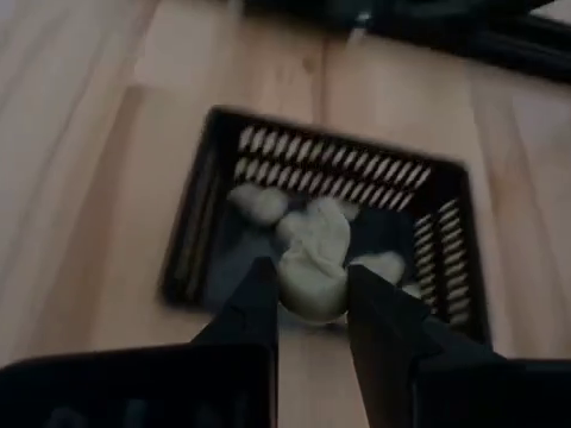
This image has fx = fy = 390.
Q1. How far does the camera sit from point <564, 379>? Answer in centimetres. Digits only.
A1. 3.8

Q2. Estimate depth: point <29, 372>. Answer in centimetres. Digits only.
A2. 4.1

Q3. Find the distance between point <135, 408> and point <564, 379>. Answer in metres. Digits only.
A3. 0.047

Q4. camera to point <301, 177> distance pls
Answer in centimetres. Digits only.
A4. 22.9

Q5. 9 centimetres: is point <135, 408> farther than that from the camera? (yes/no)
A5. No

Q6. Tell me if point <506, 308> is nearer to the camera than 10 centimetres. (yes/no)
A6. No

